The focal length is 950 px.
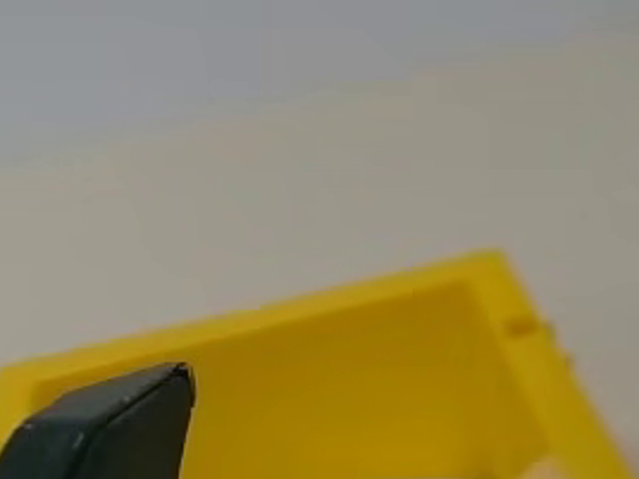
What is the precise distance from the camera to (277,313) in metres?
0.217

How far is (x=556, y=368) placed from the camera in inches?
7.00

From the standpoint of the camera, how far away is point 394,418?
8.80 inches

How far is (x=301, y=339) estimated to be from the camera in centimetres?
21.7

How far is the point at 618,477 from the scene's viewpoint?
151 millimetres

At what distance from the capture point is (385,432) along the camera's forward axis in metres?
0.225

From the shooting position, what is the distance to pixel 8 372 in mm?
210

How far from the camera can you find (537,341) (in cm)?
18.5

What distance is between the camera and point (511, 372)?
182 millimetres
